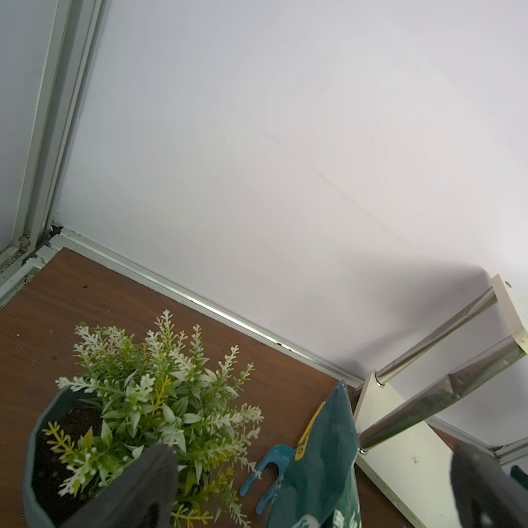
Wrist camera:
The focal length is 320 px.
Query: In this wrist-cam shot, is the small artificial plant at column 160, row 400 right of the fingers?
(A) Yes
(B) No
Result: (B)
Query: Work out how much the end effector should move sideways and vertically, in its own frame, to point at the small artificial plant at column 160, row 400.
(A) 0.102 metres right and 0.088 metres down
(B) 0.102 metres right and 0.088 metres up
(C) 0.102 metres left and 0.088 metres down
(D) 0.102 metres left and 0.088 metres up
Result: (C)
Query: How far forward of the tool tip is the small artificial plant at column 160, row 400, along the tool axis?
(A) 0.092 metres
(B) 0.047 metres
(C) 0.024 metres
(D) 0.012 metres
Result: (A)
